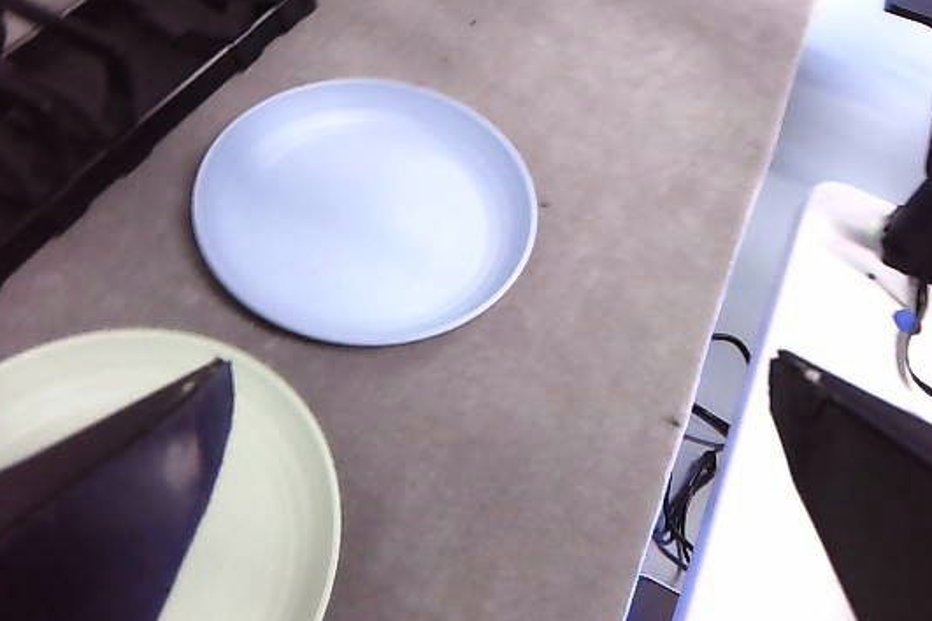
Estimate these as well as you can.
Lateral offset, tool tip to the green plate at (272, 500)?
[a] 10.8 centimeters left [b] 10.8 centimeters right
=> [a] 10.8 centimeters left
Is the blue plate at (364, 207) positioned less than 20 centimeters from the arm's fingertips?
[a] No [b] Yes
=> [a] No
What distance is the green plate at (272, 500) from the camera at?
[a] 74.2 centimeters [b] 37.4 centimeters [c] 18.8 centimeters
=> [b] 37.4 centimeters
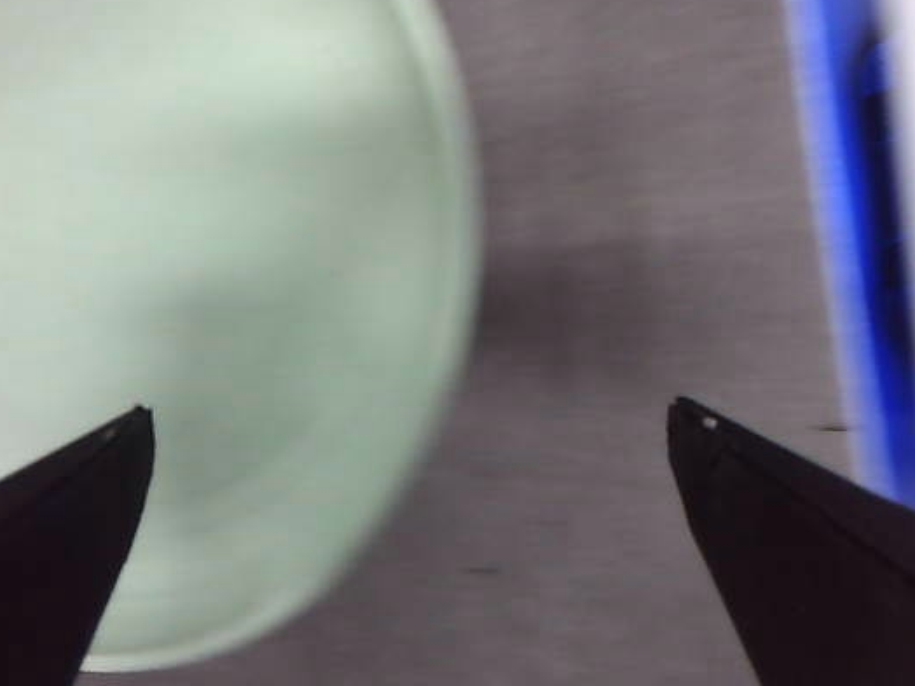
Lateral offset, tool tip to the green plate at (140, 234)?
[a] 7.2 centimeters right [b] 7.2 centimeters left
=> [b] 7.2 centimeters left
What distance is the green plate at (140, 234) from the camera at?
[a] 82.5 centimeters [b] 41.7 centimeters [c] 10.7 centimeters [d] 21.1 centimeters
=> [d] 21.1 centimeters
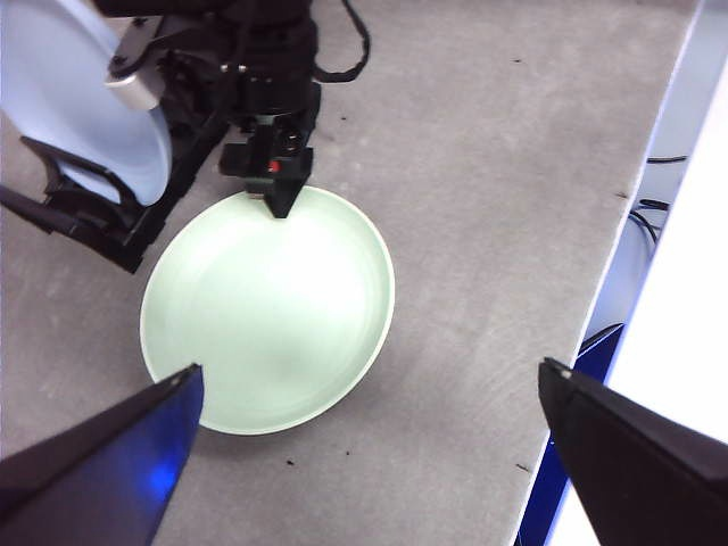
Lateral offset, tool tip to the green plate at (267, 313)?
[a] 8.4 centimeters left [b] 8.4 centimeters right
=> [a] 8.4 centimeters left
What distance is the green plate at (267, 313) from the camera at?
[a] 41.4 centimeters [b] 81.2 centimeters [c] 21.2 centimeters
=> [a] 41.4 centimeters
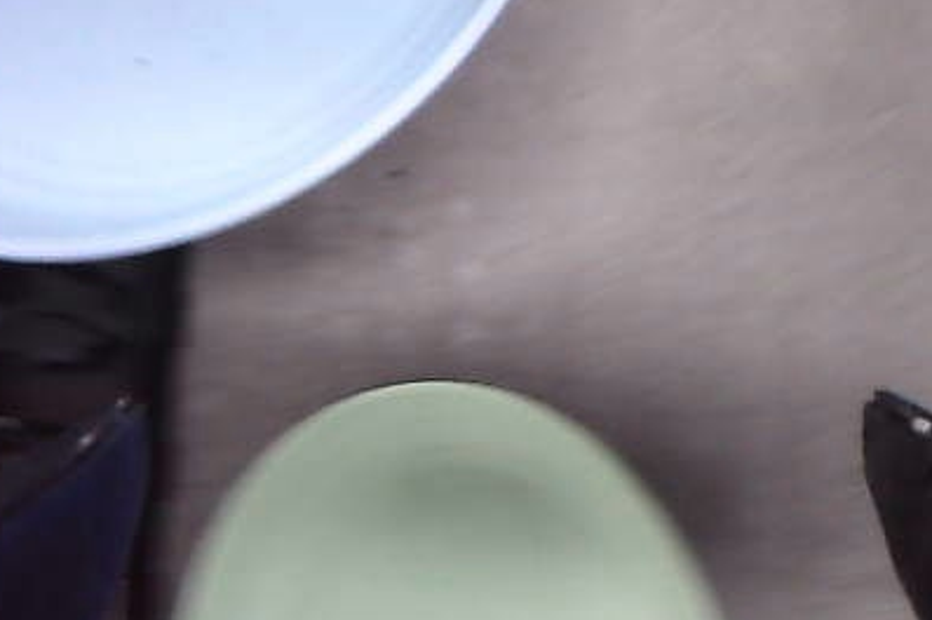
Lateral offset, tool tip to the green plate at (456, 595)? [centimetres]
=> 1.8 centimeters left
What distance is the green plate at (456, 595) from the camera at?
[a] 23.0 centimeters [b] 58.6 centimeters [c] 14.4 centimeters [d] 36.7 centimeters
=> [d] 36.7 centimeters
